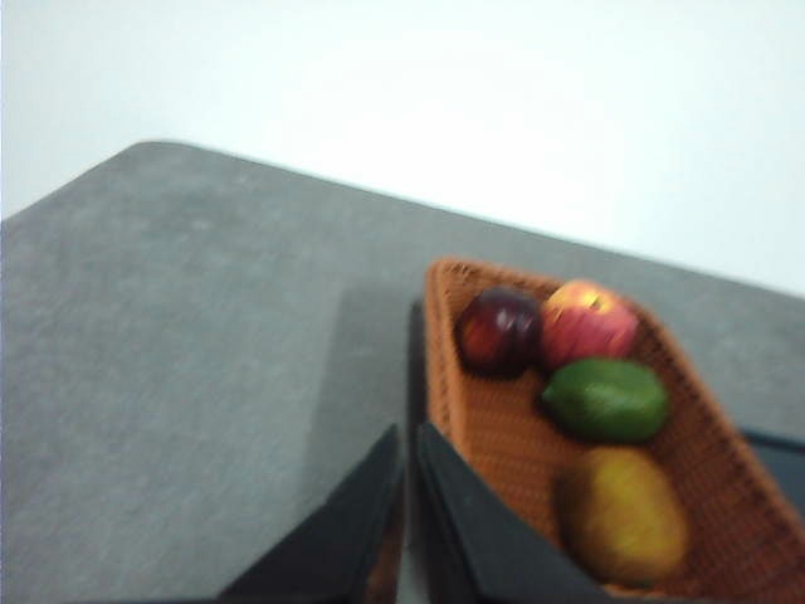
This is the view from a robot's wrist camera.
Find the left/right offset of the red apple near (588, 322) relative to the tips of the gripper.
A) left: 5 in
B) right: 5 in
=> B)
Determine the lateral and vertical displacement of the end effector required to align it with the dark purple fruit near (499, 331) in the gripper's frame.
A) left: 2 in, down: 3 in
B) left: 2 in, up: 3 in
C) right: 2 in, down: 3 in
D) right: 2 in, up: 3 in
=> C)
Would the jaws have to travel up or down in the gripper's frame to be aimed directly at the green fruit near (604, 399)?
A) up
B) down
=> B)
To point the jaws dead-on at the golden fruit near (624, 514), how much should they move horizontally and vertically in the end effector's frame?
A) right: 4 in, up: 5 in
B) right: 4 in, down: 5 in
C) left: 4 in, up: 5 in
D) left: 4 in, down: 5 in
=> B)
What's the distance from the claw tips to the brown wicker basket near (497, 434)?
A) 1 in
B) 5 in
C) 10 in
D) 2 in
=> C)
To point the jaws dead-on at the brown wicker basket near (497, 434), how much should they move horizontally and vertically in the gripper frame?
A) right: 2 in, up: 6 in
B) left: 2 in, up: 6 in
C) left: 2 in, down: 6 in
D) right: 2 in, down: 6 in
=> D)
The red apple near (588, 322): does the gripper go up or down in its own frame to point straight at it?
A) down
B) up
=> A)
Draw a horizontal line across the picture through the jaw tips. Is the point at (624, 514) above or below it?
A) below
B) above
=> A)
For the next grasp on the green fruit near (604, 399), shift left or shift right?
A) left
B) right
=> B)
